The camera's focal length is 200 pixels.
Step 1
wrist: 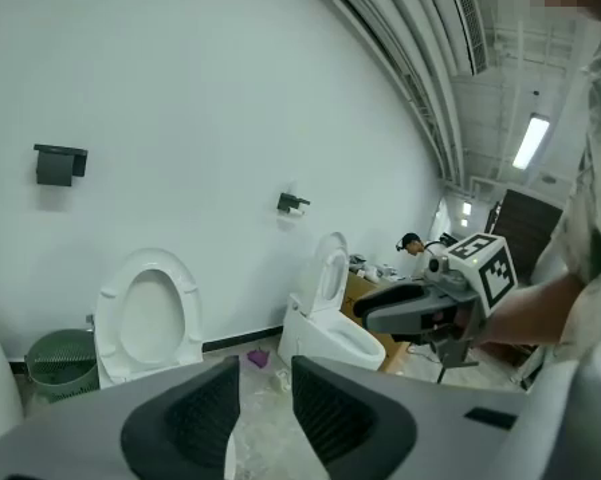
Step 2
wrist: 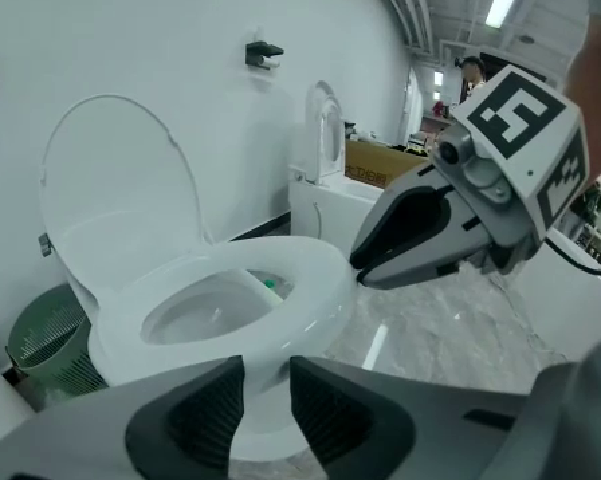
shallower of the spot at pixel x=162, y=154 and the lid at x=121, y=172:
The lid at x=121, y=172
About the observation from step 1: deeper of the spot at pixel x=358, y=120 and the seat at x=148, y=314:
The spot at pixel x=358, y=120
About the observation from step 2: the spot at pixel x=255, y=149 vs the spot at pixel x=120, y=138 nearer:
The spot at pixel x=120, y=138
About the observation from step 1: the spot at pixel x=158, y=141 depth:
68.9 centimetres
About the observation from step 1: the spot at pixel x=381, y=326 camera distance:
21.6 centimetres
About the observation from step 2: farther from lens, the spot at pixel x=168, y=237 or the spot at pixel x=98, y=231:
The spot at pixel x=168, y=237
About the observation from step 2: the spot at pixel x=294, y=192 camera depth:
121.8 centimetres
